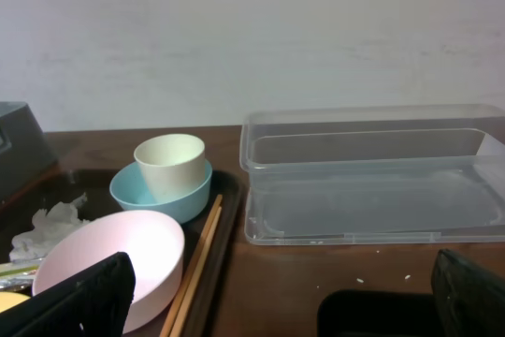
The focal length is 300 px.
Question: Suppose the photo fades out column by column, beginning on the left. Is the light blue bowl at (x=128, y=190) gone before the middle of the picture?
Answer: yes

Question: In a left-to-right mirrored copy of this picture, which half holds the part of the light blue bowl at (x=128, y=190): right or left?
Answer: right

